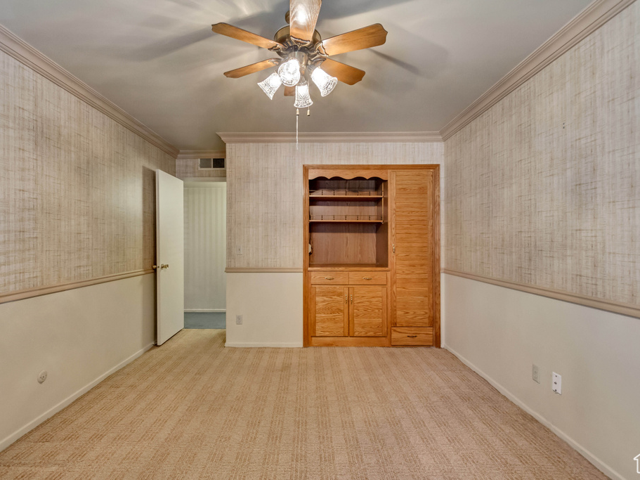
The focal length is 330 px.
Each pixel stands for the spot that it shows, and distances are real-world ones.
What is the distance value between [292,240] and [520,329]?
2355mm

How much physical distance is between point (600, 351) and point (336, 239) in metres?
2.81

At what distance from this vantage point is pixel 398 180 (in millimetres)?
3913

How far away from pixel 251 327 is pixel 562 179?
319 centimetres

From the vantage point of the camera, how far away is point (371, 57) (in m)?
2.25

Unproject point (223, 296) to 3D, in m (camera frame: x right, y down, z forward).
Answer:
(-1.69, 0.98, 5.60)

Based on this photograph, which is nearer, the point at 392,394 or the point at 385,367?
the point at 392,394

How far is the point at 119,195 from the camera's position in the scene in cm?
314

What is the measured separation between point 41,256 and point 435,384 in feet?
10.5

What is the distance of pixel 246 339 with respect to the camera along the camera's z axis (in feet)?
12.5

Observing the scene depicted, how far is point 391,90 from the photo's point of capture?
274cm

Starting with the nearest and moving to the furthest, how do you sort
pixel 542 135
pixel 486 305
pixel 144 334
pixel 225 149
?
pixel 542 135 < pixel 486 305 < pixel 144 334 < pixel 225 149

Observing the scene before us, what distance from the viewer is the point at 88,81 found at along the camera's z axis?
8.20ft

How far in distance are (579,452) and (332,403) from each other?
1504mm

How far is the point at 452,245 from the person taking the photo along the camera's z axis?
370 cm

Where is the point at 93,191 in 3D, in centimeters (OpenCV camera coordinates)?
(-197, -42, 274)

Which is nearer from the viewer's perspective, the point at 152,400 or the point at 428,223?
the point at 152,400

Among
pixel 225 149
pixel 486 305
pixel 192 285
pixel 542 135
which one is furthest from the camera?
pixel 192 285

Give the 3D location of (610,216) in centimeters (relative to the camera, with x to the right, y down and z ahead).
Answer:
(153, -12, 180)

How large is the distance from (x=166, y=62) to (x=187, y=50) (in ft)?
0.78

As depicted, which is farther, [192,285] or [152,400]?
[192,285]

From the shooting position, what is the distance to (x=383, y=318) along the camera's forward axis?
3.86m

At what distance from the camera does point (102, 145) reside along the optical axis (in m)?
2.88
